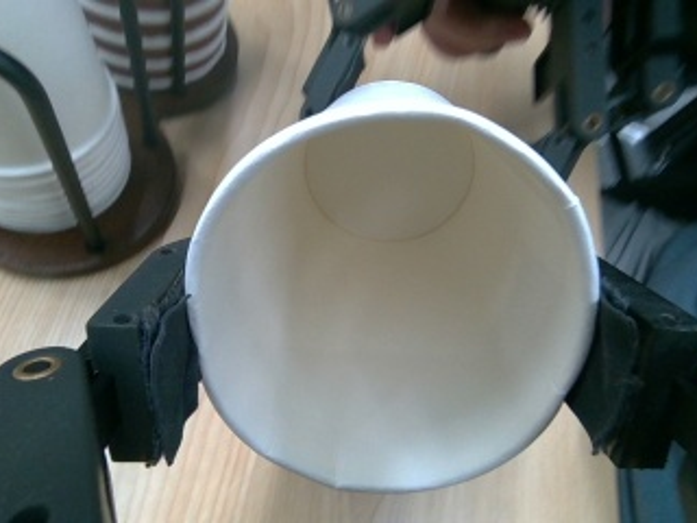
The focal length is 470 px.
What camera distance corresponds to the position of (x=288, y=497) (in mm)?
199

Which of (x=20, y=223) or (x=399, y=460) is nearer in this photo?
(x=399, y=460)

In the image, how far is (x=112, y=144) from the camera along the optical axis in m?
0.197

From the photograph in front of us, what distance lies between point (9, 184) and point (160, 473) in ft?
0.425

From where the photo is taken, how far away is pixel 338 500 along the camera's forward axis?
0.671 ft

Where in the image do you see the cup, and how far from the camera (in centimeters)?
[390, 284], 11.8 centimeters

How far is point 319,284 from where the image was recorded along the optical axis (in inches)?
4.49

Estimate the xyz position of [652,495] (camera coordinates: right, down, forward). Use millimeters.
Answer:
(143, 110, 231)

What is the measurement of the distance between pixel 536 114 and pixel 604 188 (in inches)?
3.84

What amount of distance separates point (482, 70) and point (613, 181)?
0.473ft

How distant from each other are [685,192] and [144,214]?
0.369 metres

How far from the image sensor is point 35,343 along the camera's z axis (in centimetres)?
19.7

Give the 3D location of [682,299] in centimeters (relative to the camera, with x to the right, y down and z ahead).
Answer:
(19.3, 2.2, 28.5)

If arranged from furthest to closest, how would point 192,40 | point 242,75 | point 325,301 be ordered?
point 242,75, point 192,40, point 325,301

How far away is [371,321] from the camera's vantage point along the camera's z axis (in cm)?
11.0

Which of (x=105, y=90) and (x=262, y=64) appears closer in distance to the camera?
(x=105, y=90)

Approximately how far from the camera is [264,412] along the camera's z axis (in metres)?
0.088

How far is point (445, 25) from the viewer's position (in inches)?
8.02
